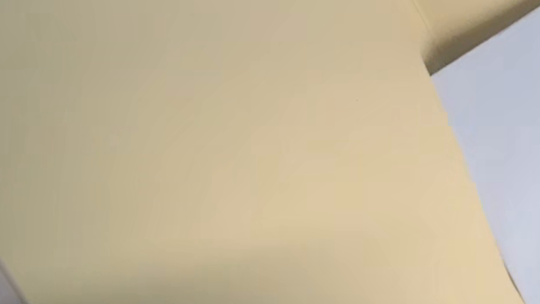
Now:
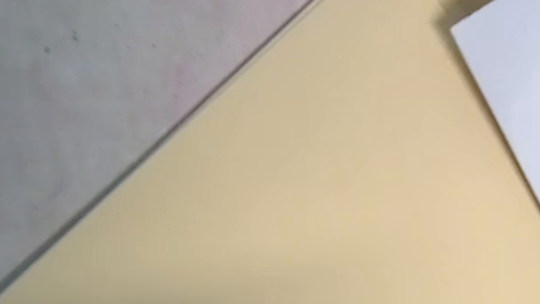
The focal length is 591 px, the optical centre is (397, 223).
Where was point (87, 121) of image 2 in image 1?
out of view
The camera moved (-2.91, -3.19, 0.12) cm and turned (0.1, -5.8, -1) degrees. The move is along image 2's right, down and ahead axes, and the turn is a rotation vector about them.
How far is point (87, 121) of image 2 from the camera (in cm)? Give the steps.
In image 1: out of view, so can't triangulate
Depth by eye ≈ 9.8 cm
